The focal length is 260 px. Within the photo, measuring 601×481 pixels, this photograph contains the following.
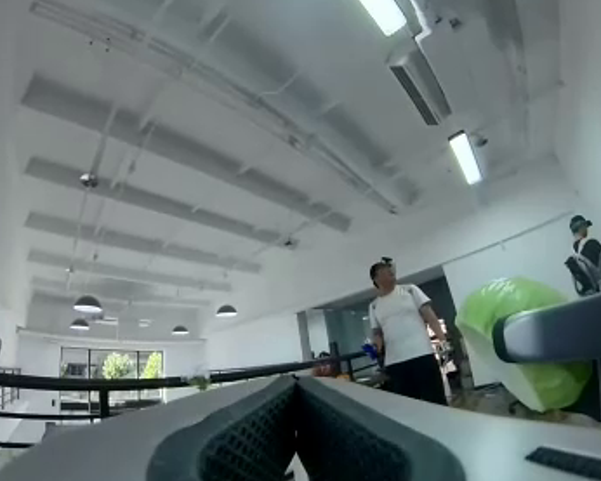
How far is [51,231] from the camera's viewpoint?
12.481 feet

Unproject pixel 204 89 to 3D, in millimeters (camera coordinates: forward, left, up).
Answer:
(2138, 867, 1384)

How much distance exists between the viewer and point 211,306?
758.7 centimetres

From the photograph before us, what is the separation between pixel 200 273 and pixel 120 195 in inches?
146.76

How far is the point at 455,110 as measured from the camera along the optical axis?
2107 millimetres

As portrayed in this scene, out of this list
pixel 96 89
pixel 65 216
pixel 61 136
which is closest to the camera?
pixel 96 89

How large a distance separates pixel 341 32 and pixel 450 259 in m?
3.766

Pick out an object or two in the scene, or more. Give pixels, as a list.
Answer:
- cabbage (551, 384)

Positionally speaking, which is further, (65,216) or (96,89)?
(65,216)

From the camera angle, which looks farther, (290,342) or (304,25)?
(290,342)

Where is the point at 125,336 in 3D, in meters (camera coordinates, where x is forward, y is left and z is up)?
(6.263, 4.869, -2.650)

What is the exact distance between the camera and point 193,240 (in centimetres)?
559.3

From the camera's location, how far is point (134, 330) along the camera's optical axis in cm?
645.0

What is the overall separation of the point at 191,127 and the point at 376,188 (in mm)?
2783

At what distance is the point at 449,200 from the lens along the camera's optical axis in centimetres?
437.9

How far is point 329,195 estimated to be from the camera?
4612 mm

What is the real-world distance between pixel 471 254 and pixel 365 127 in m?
2.733

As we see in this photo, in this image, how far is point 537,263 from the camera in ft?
10.513
